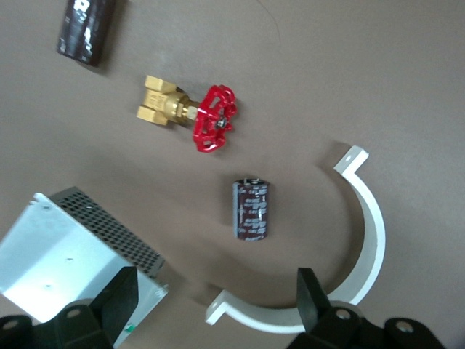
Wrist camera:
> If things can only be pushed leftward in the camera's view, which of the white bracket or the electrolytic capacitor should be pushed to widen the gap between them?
the electrolytic capacitor
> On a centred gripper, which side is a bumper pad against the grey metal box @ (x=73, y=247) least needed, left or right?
right
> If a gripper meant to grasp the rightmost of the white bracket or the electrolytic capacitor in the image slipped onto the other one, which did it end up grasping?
the electrolytic capacitor
